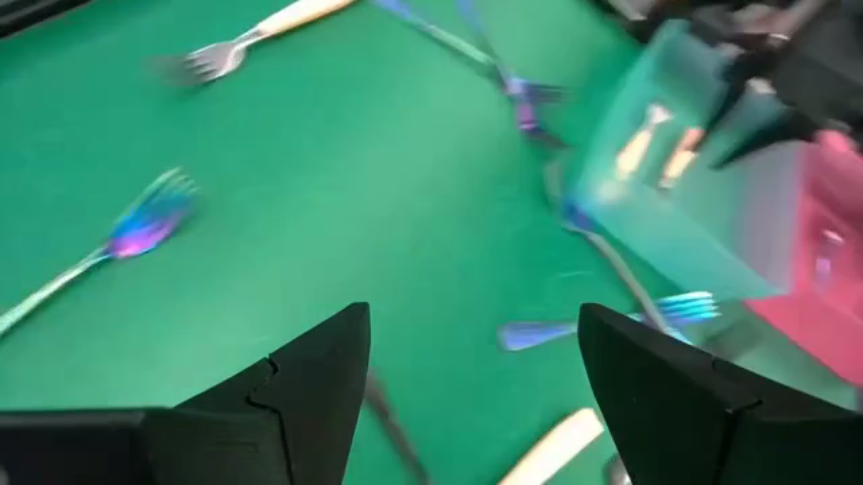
If the robot visits the handle @ 576,430 first and then the cream-handled fork @ 213,59, which way does it travel between them, right or left? -> Left.
From which side should air be blown at the handle @ 576,430 to move it away from the photo's middle, left or right? -> Left.
From the camera's view, which way should the gripper move to get away from the cream-handled fork @ 213,59: right or left? -> Right.
